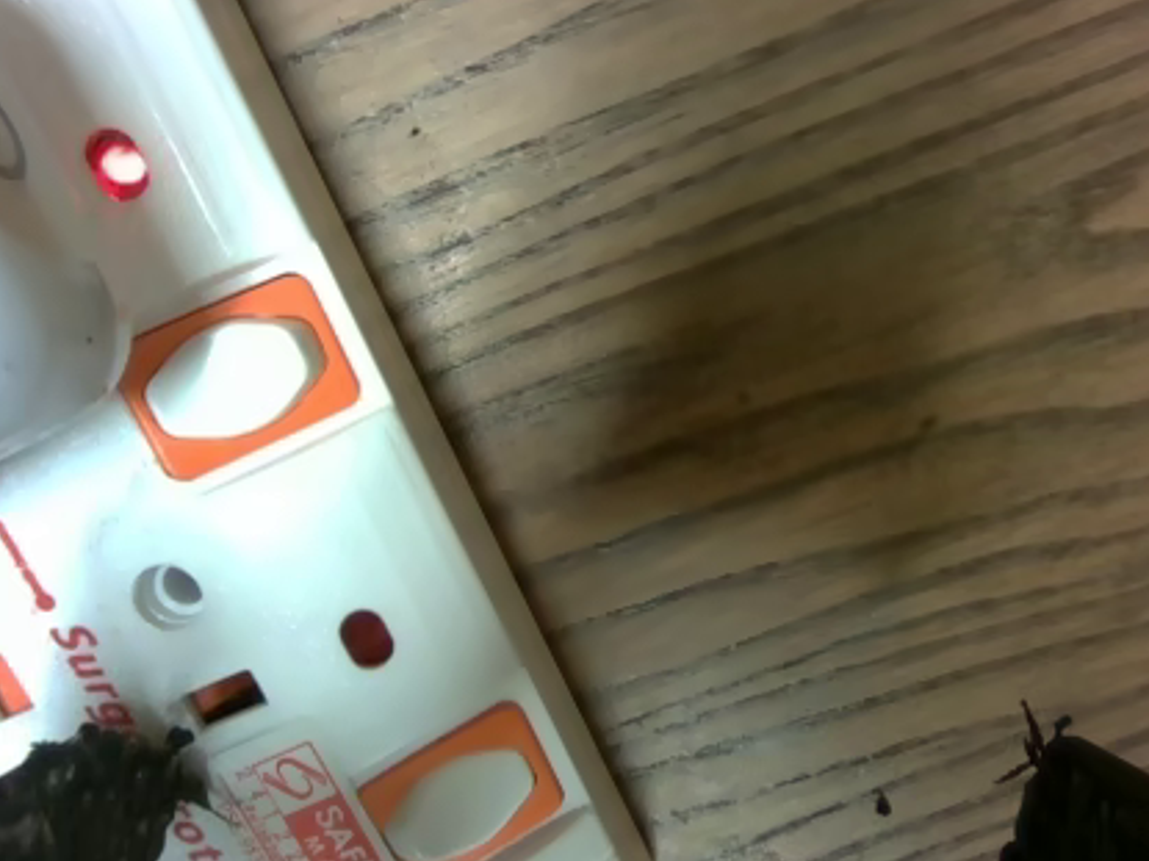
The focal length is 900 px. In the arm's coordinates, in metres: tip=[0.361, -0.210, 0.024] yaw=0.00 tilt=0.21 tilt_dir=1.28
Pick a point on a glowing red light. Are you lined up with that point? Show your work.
Glowing red light: pixel (117, 161)
Spot straight below the gripper: (585, 650)
Offset right in the picture ≈ -0.046 m
Offset up in the picture ≈ 0.064 m
Picture right, in the arm's axes = (cos(yaw), sin(yaw)) = (cos(0.00), sin(0.00)) = (1.000, 0.000)
Picture up, in the arm's axes = (-sin(yaw), cos(yaw)) = (0.000, 1.000)
Move = offset right * picture right + offset up * picture up = -0.046 * (1.000, 0.000) + 0.064 * (0.000, 1.000) = (-0.046, 0.064) m
Goal = tip + move = (0.361, -0.210) + (-0.046, 0.064) = (0.315, -0.146) m
Distance to move = sqrt((-0.046)^2 + 0.064^2) = 0.079 m
Lined up (within 0.02 m)? 0.079 >= 0.02, so no
